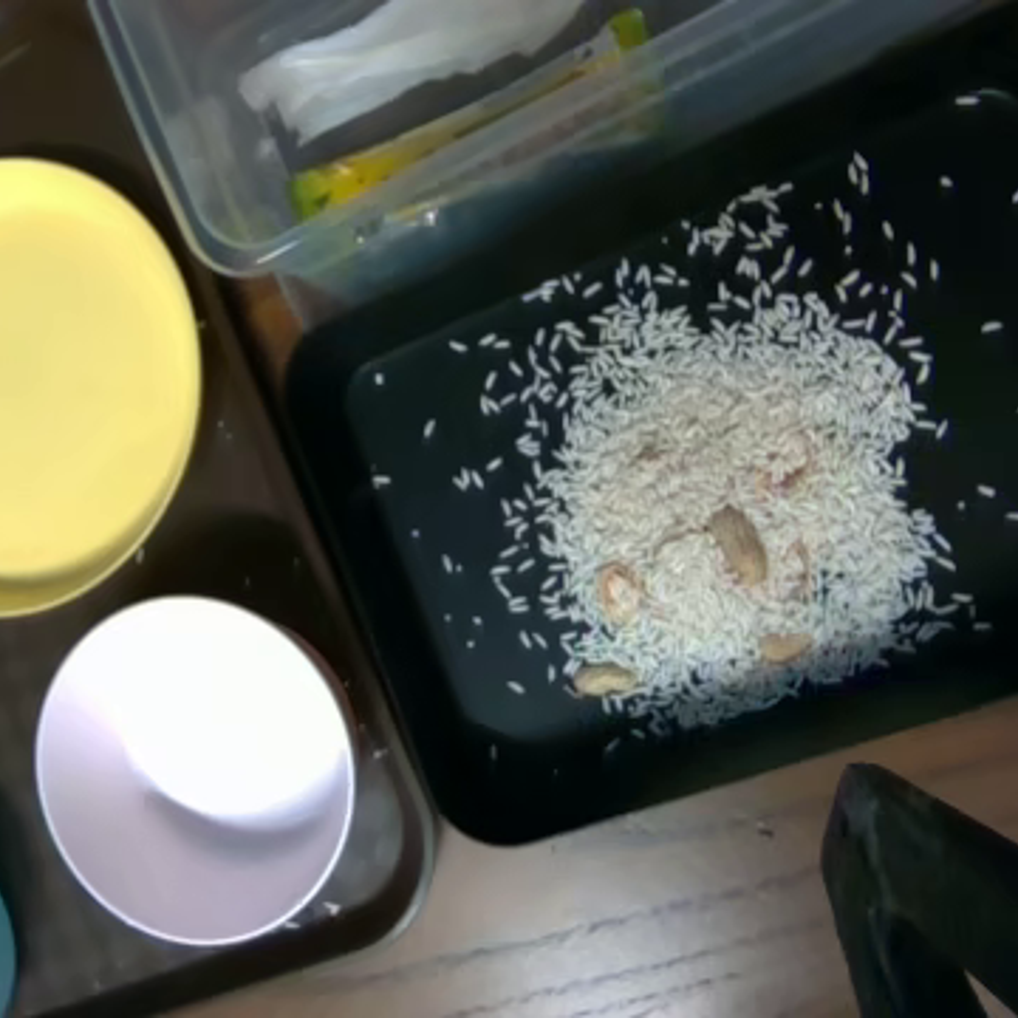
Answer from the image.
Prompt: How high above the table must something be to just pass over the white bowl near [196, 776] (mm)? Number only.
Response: 43

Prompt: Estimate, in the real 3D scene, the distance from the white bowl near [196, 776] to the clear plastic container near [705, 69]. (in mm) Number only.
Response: 300

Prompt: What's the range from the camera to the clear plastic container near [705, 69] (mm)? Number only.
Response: 252

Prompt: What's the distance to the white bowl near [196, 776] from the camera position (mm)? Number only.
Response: 361

